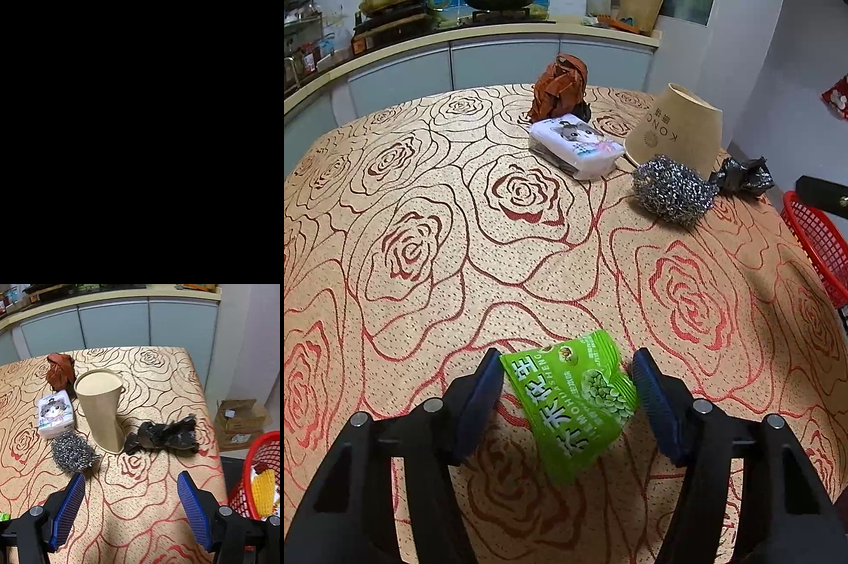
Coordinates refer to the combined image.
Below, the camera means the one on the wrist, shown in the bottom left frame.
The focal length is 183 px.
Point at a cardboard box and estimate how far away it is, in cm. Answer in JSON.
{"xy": [239, 420], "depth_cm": 82.7}
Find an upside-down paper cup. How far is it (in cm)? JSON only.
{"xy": [103, 411], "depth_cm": 18.6}
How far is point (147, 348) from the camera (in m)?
0.411
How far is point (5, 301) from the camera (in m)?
0.830
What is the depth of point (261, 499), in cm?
21.3
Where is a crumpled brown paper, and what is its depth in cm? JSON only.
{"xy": [60, 372], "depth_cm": 25.7}
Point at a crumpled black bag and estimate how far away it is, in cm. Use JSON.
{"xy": [164, 435], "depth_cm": 20.0}
